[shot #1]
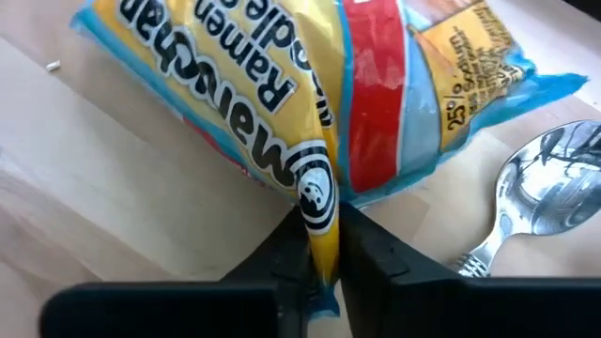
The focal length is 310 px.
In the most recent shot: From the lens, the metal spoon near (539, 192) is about 5 in away.
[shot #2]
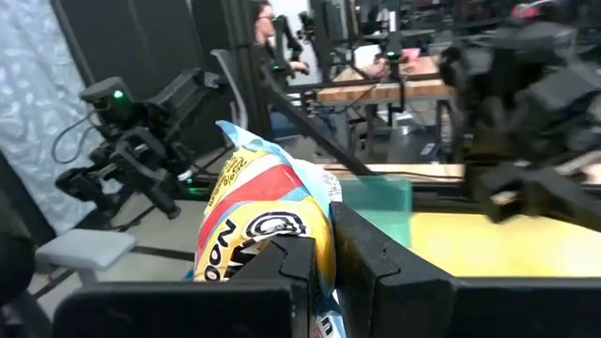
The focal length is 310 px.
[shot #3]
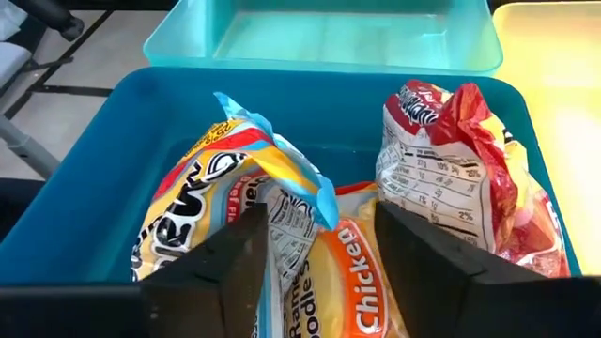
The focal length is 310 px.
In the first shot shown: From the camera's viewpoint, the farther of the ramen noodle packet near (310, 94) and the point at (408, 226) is the point at (408, 226).
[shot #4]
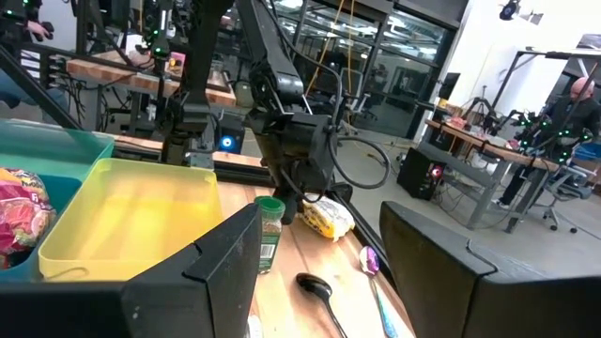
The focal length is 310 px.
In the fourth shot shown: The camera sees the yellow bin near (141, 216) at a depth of 19 in.
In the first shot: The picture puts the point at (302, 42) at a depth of 3 in.
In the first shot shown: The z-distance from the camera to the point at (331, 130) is 3 in.
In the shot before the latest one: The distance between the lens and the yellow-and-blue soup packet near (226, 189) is 4 in.
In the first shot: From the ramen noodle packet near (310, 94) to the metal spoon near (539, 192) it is 4 in.
